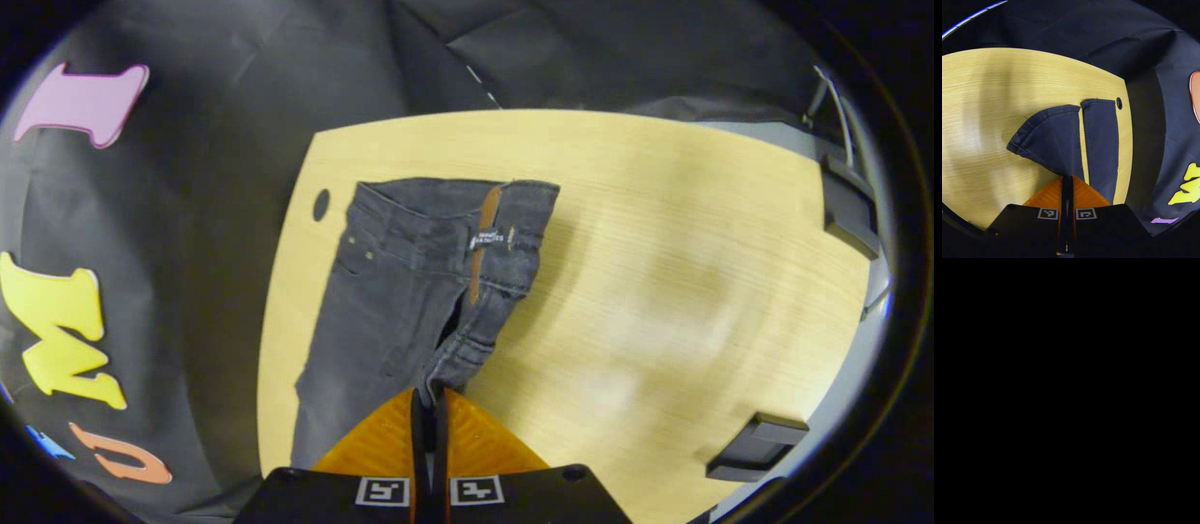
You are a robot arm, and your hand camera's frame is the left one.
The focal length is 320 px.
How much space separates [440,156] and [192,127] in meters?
0.438

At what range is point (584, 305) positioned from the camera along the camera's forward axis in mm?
195

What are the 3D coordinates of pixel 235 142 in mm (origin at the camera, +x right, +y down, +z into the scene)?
(-388, -240, 387)

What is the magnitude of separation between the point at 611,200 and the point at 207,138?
0.577 metres

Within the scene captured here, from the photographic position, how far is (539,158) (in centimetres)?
23.0

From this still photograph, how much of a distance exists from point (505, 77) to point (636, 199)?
709 millimetres

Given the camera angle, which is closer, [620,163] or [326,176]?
[620,163]

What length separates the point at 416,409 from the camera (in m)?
0.117

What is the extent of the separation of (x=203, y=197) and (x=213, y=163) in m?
0.068

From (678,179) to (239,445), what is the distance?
1012mm

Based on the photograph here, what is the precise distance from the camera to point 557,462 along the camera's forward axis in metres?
0.175

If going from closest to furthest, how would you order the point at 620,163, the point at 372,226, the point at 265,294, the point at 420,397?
the point at 420,397, the point at 620,163, the point at 372,226, the point at 265,294

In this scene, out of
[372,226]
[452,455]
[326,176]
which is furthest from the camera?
[326,176]

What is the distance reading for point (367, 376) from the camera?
0.956 feet

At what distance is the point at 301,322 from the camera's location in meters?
0.418

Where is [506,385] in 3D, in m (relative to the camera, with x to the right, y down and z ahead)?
(0.032, 0.104, 0.214)

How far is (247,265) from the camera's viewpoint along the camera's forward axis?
1.564 feet

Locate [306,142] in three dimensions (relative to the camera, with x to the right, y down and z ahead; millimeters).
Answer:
(-297, -263, 495)

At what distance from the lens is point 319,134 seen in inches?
19.33

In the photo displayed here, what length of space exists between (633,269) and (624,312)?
32mm

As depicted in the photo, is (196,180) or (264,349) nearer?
(196,180)

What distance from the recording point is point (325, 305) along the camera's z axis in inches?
14.32

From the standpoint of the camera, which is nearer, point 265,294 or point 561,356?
point 561,356
